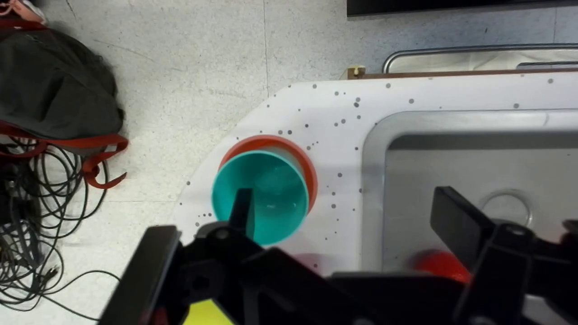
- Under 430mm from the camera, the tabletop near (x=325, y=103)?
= yep
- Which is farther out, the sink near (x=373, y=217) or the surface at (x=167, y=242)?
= sink near (x=373, y=217)
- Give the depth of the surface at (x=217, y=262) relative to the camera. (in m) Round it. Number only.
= 0.10
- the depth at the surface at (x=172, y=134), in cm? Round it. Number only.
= 83
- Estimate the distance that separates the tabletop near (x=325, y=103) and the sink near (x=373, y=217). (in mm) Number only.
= 83
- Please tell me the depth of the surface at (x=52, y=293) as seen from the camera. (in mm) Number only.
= 959
